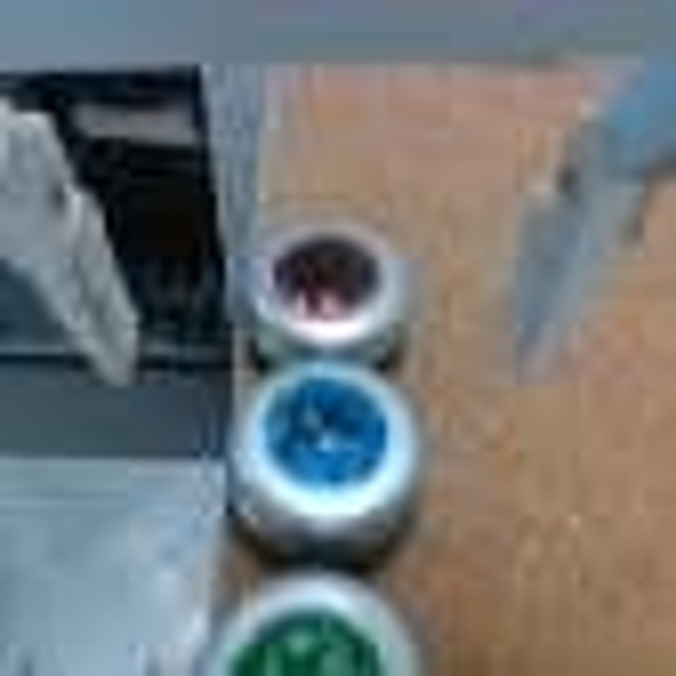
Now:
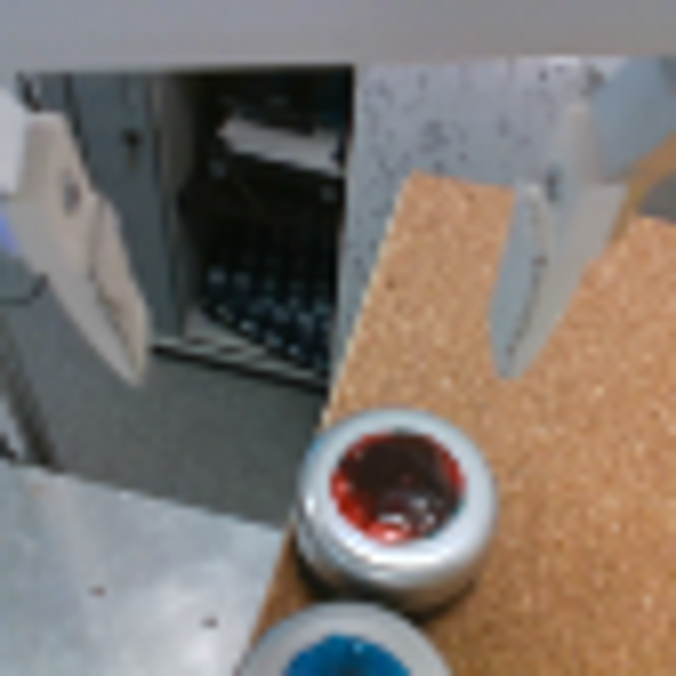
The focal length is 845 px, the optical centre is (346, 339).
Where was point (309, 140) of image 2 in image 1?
[162, 114]
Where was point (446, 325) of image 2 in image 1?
[339, 176]
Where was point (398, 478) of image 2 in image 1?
[327, 274]
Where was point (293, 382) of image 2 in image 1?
[196, 364]
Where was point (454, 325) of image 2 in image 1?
[346, 175]
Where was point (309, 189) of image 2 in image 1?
[172, 165]
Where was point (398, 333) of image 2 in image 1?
[298, 190]
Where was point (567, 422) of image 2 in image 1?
[458, 230]
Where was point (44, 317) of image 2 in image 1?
out of view
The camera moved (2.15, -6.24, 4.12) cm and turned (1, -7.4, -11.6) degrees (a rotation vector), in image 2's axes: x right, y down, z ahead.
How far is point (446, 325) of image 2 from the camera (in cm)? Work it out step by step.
In image 1: (339, 176)
Lens distortion: small
Without the rotation = (339, 176) rotated by (-1, 7.4, 11.6) degrees = (480, 203)
Disparity in y = 203 - 325 = -122 px
Pixels from centre = 203 - 339 = -136 px
Depth = (focal length * move down - pixels from centre * move ahead) / disparity = (845 * (-6.24) - (-136) * 4.12) / (-122) = (-5272.8 - (-560.32)) / (-122) = -4712.48 / (-122) = 38.6 cm
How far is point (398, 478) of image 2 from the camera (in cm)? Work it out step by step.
In image 1: (327, 274)
Lens distortion: small
Without the rotation = (327, 274) rotated by (-1, 7.4, 11.6) degrees = (448, 297)
Disparity in y = 297 - 478 = -181 px
Pixels from centre = 297 - 339 = -42 px
Depth = (focal length * move down - pixels from centre * move ahead) / disparity = (845 * (-6.24) - (-42) * 4.12) / (-181) = (-5272.8 - (-173.04)) / (-181) = -5099.76 / (-181) = 28.2 cm
